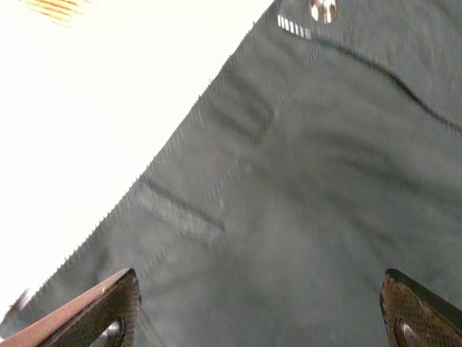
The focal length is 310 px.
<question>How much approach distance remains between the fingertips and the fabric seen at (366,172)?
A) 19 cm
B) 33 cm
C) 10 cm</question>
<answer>C)</answer>
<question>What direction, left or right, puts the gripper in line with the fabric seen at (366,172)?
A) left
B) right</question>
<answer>B)</answer>
